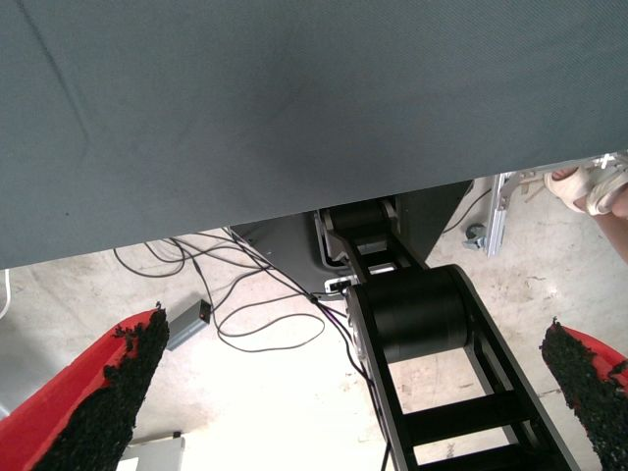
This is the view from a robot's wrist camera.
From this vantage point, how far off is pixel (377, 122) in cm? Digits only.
22.7
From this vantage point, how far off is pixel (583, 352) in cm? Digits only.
8.4
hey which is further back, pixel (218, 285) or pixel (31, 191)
pixel (218, 285)
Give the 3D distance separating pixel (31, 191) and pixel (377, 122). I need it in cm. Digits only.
20.4
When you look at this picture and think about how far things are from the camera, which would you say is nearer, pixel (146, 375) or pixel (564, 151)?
pixel (146, 375)
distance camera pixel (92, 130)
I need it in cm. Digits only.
20.4
